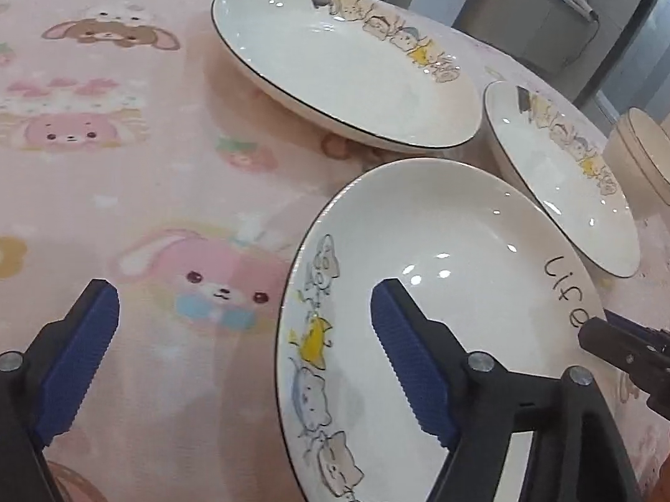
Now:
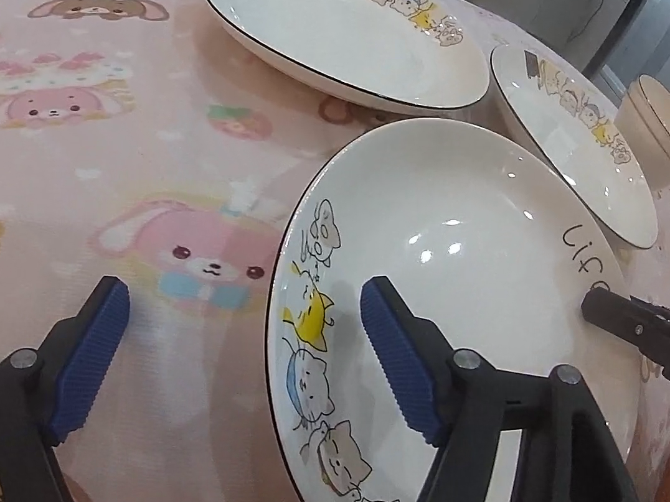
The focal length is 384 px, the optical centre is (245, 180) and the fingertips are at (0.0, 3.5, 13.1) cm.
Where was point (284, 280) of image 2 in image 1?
[290, 305]
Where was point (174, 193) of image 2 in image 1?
[187, 222]
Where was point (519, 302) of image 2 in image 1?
[501, 328]
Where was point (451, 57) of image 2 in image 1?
[446, 94]
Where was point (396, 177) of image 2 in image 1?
[390, 214]
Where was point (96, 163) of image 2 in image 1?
[113, 191]
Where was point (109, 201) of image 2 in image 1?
[126, 228]
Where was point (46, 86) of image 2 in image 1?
[62, 111]
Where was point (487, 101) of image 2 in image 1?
[479, 138]
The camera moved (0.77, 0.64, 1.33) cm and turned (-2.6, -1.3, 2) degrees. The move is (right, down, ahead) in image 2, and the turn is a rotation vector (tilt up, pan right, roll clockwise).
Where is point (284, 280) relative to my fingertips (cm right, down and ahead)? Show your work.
In image 1: (290, 305)
Lens distortion: too large to triangulate
Depth: about 10.3 cm
Right of the camera = (x - centre x) * depth / focal length = (284 - 245) * 10.3 / 384 = 1.0 cm
Down from the camera = (y - centre y) * depth / focal length = (280 - 180) * 10.3 / 384 = 2.7 cm
From the fingertips = (right, down, depth) - fingertips = (1.0, 2.7, 10.3) - (0.0, 3.5, 13.1) = (1.0, -0.8, -2.8) cm
Between the fingers? maybe
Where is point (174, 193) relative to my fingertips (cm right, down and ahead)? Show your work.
In image 1: (187, 222)
Lens distortion: small
Without the rotation = (187, 222) rotated by (2.6, 1.3, -2) degrees = (197, 206)
Parallax in x = 197 - 174 = 23 px
Pixels from centre = 197 - 245 = -48 px
Depth = (focal length * move right - pixels from centre * move ahead) / parallax = (384 * 0.77 - (-48) * 1.33) / 23 = (295.68 - (-63.84)) / 23 = 359.52 / 23 = 15.6 cm
Right of the camera = (x - centre x) * depth / focal length = (174 - 245) * 15.6 / 384 = -2.9 cm
Down from the camera = (y - centre y) * depth / focal length = (193 - 180) * 15.6 / 384 = 0.5 cm
From the fingertips = (right, down, depth) - fingertips = (-2.9, 0.5, 15.6) - (0.0, 3.5, 13.1) = (-2.9, -3.0, 2.5) cm
Between the fingers? no
